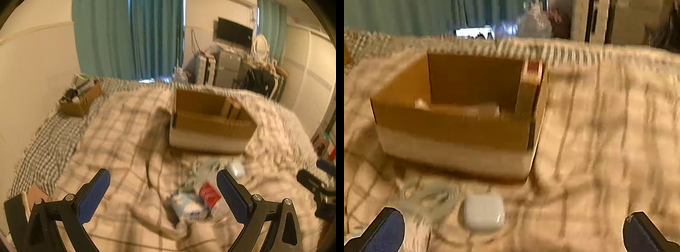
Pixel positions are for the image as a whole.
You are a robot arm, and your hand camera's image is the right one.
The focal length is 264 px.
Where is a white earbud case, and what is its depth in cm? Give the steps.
Pixel: (483, 211)
Endpoints: (462, 214), (504, 211)
Apparent size = √((504 - 462)² + (214 - 211)²) = 42 px
Actual size ≈ 5.1 cm
Distance = focal length · actual size / apparent size = 264 · 5.1 / 42 = 32.1 cm
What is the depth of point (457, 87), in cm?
47.6
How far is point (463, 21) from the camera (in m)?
2.414
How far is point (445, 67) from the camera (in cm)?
45.5
